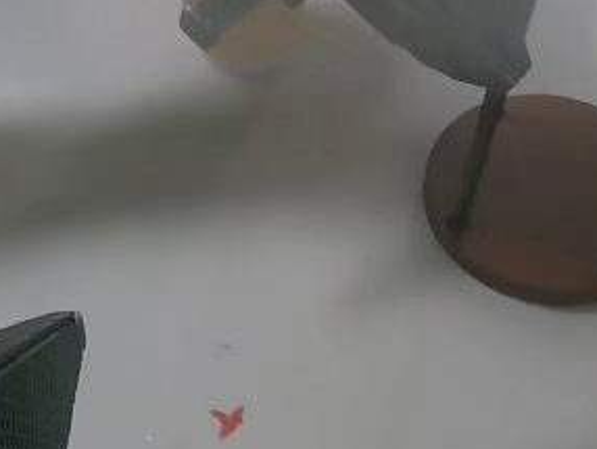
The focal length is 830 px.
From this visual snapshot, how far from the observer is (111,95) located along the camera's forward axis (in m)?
0.385

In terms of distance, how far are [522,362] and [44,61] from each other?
261mm

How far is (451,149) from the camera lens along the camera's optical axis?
1.189 feet

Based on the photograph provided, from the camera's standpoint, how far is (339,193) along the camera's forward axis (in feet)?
1.162

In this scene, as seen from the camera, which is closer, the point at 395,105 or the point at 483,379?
the point at 483,379

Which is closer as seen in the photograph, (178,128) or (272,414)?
(272,414)

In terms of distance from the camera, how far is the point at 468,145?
36.3 cm

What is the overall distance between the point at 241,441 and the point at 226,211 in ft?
0.330

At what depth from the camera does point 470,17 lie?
25.1 cm

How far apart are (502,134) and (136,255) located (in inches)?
6.59

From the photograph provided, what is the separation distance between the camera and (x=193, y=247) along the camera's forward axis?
33.9 centimetres

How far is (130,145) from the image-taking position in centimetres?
36.9

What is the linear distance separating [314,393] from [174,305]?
2.59 inches

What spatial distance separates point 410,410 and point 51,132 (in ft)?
0.665

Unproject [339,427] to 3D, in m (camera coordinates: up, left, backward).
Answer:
(-0.074, -0.015, -0.296)

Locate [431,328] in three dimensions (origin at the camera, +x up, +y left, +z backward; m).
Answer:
(-0.041, -0.051, -0.319)

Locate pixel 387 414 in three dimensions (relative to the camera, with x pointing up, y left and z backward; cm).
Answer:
(-7.0, -3.2, -29.9)

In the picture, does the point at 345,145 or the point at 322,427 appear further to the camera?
the point at 345,145

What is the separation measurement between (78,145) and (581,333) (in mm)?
228

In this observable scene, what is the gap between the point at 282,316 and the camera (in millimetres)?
321

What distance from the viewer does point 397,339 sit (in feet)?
1.038
